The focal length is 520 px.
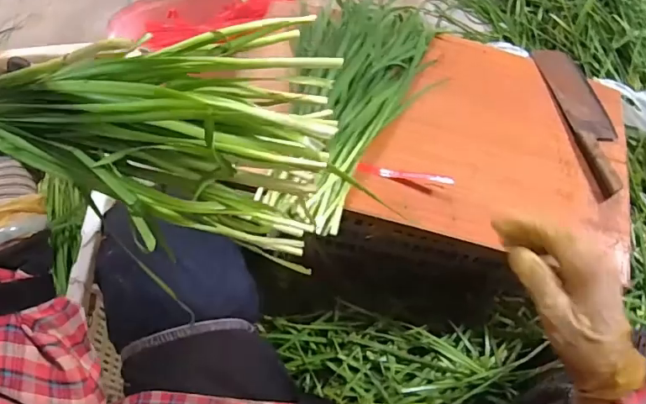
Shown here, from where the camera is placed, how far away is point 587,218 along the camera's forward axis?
0.656 metres

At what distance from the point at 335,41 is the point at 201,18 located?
0.360 m

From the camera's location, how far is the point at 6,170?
0.952 ft

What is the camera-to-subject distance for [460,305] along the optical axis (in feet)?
2.556

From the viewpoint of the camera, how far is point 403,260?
79.8cm

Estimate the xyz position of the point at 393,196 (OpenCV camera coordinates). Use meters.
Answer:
(0.090, -0.007, 0.662)

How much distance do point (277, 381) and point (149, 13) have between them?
2.769 ft

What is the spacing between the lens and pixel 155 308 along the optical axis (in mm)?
475

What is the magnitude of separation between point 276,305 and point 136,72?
612mm

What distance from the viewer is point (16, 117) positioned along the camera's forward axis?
0.977ft

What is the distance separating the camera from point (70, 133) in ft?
0.987

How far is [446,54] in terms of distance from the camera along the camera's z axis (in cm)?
77.1

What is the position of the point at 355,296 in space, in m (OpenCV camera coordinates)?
(0.053, 0.151, 0.824)

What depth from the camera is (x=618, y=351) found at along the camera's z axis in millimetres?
289

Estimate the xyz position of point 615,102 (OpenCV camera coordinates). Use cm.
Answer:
(48.8, -17.4, 75.2)
